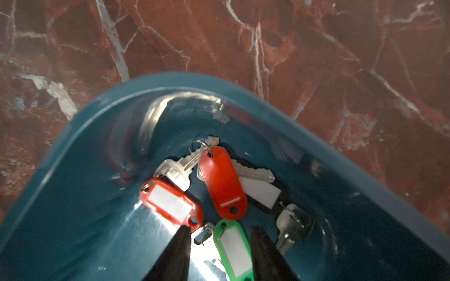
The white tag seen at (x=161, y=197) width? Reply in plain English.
To grasp the white tag seen at (x=161, y=197), the gripper must open about 0.5 inches.
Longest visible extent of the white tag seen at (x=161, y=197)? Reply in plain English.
Judging from the image, the white tag seen at (x=161, y=197) is about 1.2 inches long.
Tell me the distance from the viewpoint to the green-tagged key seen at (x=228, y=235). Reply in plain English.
The green-tagged key seen at (x=228, y=235) sits 4.3 inches from the camera.
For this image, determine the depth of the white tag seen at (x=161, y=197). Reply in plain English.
The distance between the camera and the white tag seen at (x=161, y=197) comes out to 4.3 inches.
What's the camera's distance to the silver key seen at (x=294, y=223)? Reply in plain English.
The estimated depth of the silver key seen at (x=294, y=223) from the camera is 4.3 inches.
